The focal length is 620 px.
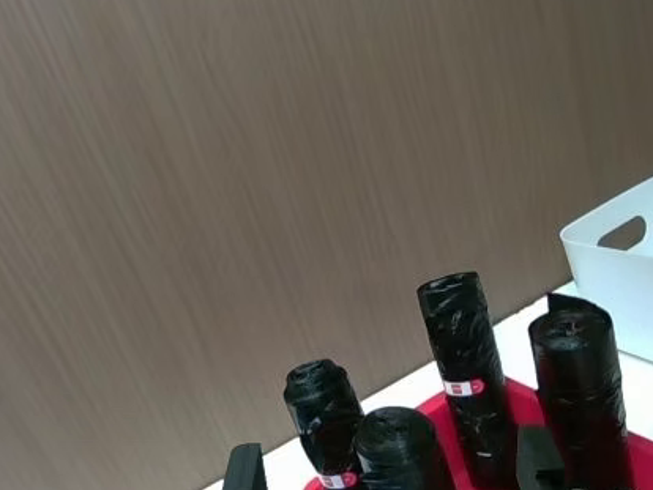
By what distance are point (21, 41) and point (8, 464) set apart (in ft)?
1.096

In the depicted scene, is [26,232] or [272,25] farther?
[272,25]

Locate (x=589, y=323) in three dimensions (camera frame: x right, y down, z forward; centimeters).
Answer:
(14.5, 4.4, 33.4)

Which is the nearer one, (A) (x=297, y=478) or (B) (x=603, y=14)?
(A) (x=297, y=478)

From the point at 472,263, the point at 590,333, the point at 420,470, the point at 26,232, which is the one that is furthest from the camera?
the point at 472,263

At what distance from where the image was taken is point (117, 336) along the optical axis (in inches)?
21.07

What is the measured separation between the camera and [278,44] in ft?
1.790

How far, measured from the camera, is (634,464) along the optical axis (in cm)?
36.9

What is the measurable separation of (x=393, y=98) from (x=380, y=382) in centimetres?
29.0

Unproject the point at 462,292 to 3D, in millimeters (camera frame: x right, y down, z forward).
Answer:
(95, 33, 426)

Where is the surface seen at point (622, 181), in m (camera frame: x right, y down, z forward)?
(0.361, -0.077, 0.735)

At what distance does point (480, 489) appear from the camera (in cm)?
45.6

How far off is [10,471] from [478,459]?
0.378m

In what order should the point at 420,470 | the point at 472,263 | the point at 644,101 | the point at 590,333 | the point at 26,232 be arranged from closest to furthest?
the point at 420,470 < the point at 590,333 < the point at 26,232 < the point at 472,263 < the point at 644,101

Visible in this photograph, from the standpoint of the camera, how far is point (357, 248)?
61.0 centimetres

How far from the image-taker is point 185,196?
0.538 m

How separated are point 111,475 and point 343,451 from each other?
0.896ft

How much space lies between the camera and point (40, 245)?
1.643ft

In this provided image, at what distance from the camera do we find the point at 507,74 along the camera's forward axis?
64.3 centimetres

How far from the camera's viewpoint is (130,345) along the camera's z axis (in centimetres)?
54.1

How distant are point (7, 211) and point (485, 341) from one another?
37.2cm

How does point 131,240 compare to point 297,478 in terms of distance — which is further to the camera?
point 297,478

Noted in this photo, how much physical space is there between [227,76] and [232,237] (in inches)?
5.46
